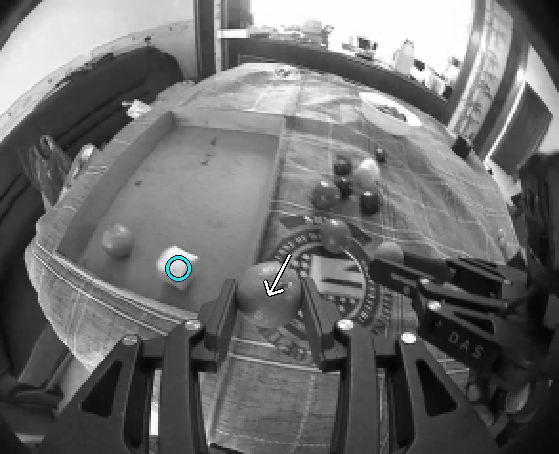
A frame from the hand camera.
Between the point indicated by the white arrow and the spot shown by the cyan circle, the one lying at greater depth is the spot shown by the cyan circle.
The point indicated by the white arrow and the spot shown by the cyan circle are nine centimetres apart.
